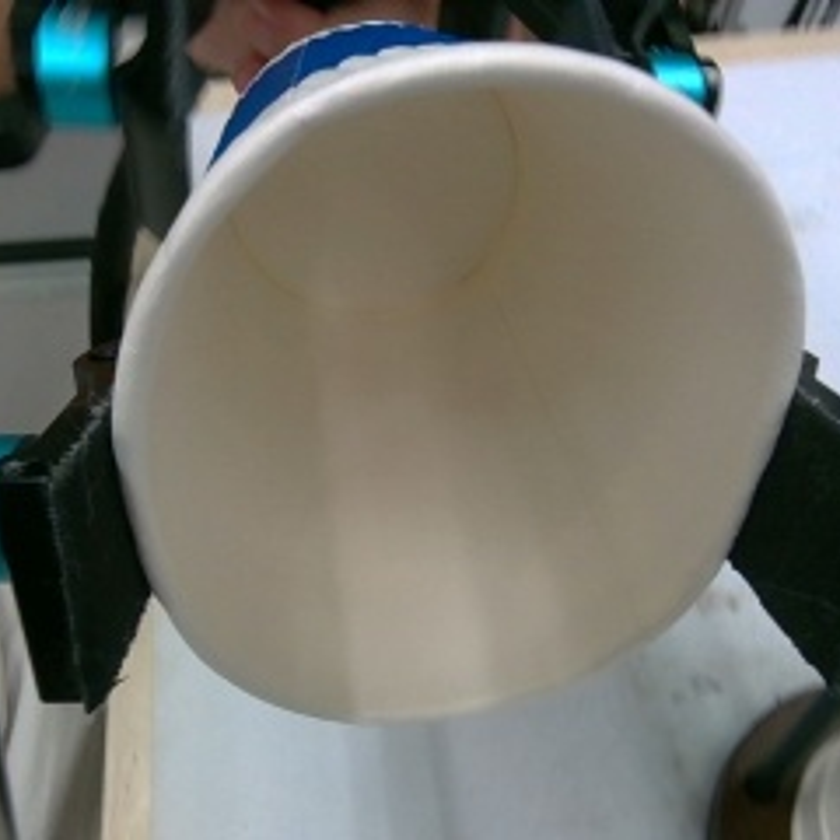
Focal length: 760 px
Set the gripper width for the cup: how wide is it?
~74 millimetres

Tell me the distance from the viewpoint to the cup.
~136 millimetres

